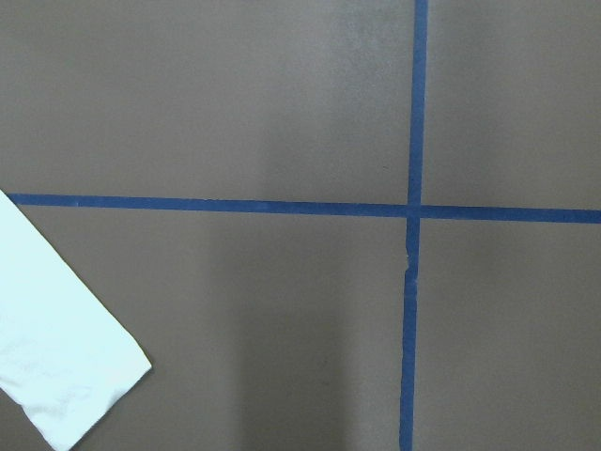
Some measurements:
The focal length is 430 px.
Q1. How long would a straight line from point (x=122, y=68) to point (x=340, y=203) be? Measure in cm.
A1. Best guess: 22.6 centimeters.

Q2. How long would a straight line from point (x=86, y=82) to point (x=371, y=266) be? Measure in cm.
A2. Best guess: 29.7 centimeters.

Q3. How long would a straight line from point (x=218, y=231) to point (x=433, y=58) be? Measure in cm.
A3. Best guess: 22.1 centimeters.

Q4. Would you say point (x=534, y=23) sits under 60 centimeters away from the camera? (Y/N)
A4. Y.

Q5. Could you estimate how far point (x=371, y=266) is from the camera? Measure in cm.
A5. The camera is 34.3 centimeters from point (x=371, y=266).

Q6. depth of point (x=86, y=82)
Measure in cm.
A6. Maybe 38.6 centimeters.

